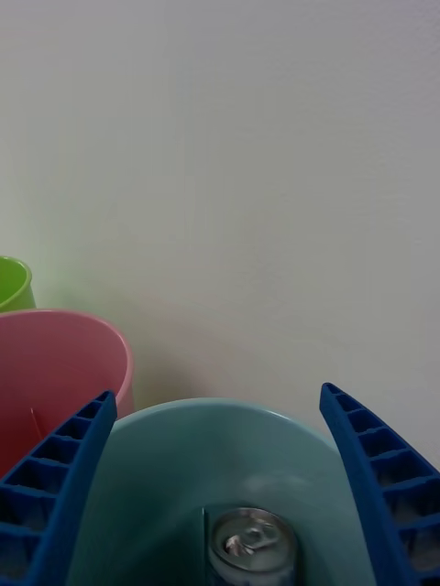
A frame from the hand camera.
Depth to the point at <163, 80>, please. [m] Tell me briefly.
Approximately 0.293 m.
Can you tell how much farther the camera is from the point at <27, 325> than from the point at <394, 188>? [m] Tell me briefly.
Roughly 0.054 m.
At what distance from the camera does the point at <82, 224> appear? [m] Tell me briefly.
It's roughly 0.401 m from the lens.
What depth does the camera see the point at <390, 229> at? [m] Tell me briefly.
0.258 m from the camera.
Which of the two, the point at <176, 200> or the point at <326, 202>, is further from the camera? Tell me briefly.
The point at <176, 200>.
How far do you reckon the point at <326, 202> is from the point at <163, 80>? [m] Tell me briefly.
It's about 0.167 m.
